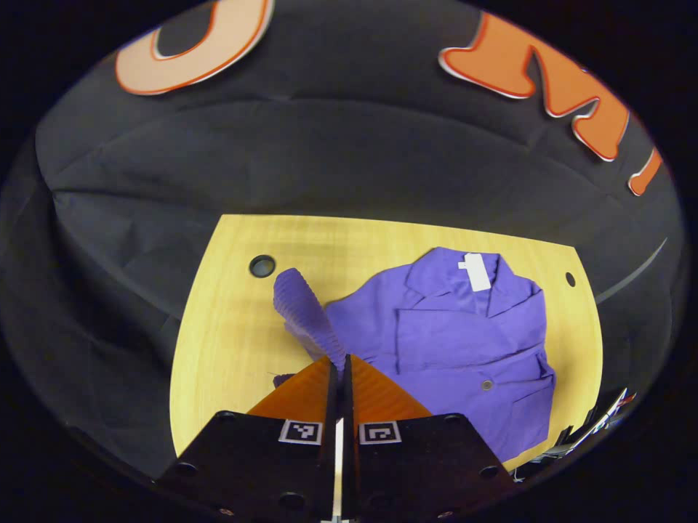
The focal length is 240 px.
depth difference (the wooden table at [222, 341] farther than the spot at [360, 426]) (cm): 29.2
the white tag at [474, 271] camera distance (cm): 46.5
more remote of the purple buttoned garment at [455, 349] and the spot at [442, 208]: spot at [442, 208]
